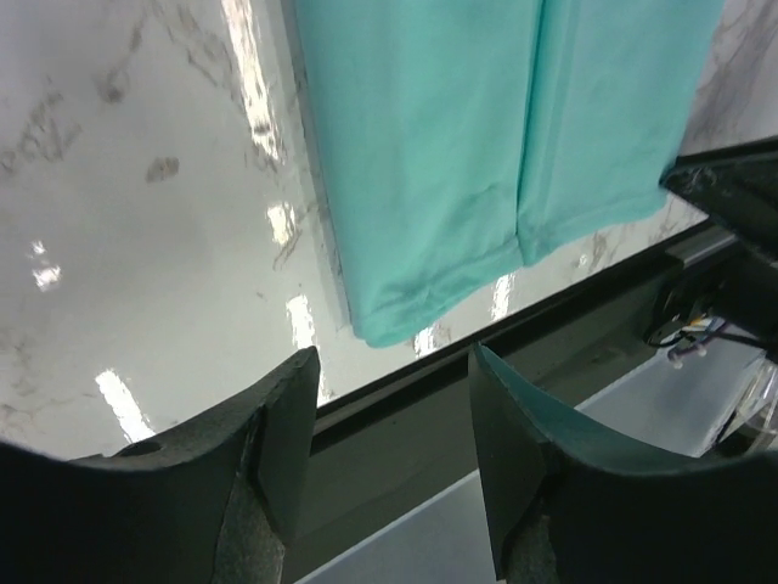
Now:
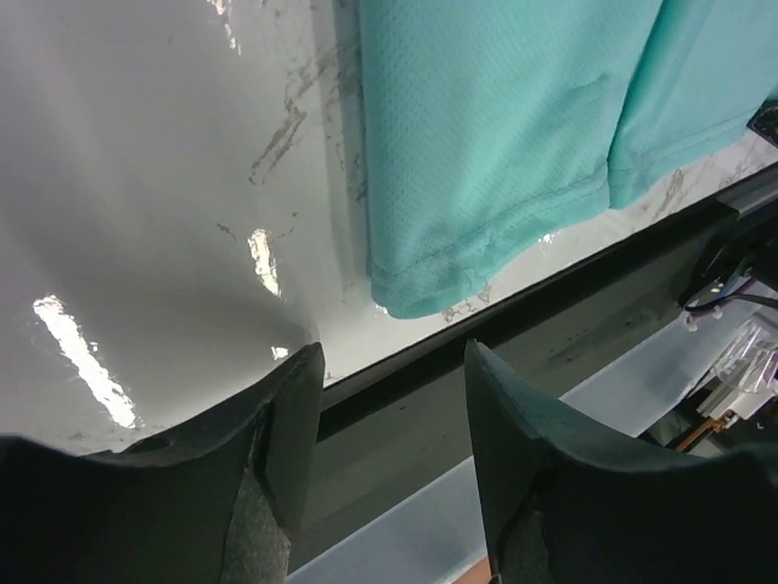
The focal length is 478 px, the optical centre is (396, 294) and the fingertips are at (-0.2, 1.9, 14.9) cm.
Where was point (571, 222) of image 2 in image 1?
[492, 277]
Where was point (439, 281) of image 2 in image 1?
[394, 321]
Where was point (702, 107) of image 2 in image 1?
[591, 193]
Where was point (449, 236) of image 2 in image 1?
[399, 291]
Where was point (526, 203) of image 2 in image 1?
[455, 267]
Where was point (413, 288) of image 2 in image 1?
[378, 326]
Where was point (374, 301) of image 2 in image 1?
[356, 337]
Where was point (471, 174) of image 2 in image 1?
[409, 252]
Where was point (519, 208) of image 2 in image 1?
[450, 271]
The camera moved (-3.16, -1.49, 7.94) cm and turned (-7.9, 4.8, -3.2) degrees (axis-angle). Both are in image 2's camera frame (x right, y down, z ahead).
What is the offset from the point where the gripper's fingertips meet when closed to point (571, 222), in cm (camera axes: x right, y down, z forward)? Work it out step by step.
Same point in image 1: (492, 277)
Lens distortion: small
With the camera's turn undone = (492, 277) rotated by (7.9, -4.8, 3.2) degrees = (455, 215)
Shift in x = 455 - 571 = -116 px
Pixels from centre = 455 - 396 = 59 px
Depth = (focal length * move right - pixels from centre * move ahead) / shift = (478 * (-3.16) - 59 * 7.94) / (-116) = (-1510.48 - 468.46) / (-116) = -1978.94 / (-116) = 17.1 cm
Right of the camera = (x - centre x) * depth / focal length = (571 - 396) * 17.1 / 478 = 6.3 cm
Down from the camera = (y - centre y) * depth / focal length = (222 - 294) * 17.1 / 478 = -2.6 cm
Offset = (right, down, depth) - fingertips = (6.3, -2.6, 17.1) - (-0.2, 1.9, 14.9) = (6.5, -4.5, 2.2) cm
Is that point where the fingertips would close? no
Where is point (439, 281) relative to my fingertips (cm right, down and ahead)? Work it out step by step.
Same point in image 1: (394, 321)
Lens distortion: small
With the camera's turn undone = (394, 321) rotated by (7.9, -4.8, 3.2) degrees = (354, 254)
Shift in x = 354 - 439 = -85 px
Pixels from centre = 354 - 396 = -42 px
Depth = (focal length * move right - pixels from centre * move ahead) / shift = (478 * (-3.16) - (-42) * 7.94) / (-85) = (-1510.48 - (-333.48)) / (-85) = -1177 / (-85) = 13.8 cm
Right of the camera = (x - centre x) * depth / focal length = (439 - 396) * 13.8 / 478 = 1.2 cm
Down from the camera = (y - centre y) * depth / focal length = (281 - 294) * 13.8 / 478 = -0.4 cm
Offset = (right, down, depth) - fingertips = (1.2, -0.4, 13.8) - (-0.2, 1.9, 14.9) = (1.4, -2.3, -1.1) cm
Is that point where the fingertips would close? no
